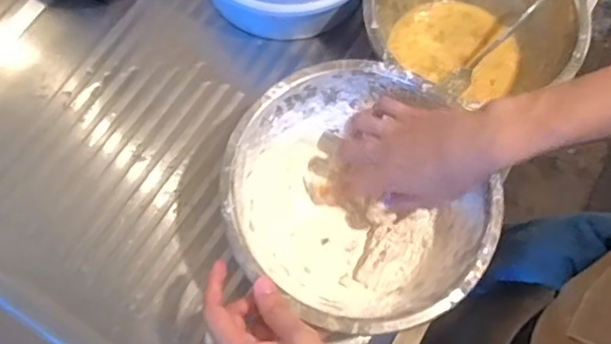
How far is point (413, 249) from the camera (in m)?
0.48
